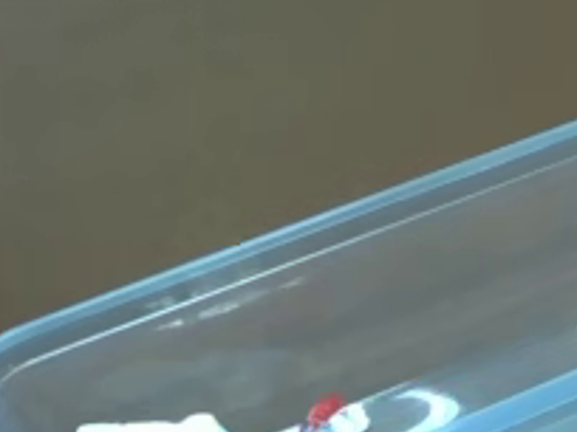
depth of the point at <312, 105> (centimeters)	62
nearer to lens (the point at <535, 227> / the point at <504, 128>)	point at <535, 227>
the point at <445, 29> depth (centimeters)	61
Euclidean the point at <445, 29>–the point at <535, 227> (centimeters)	22
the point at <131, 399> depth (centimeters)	44
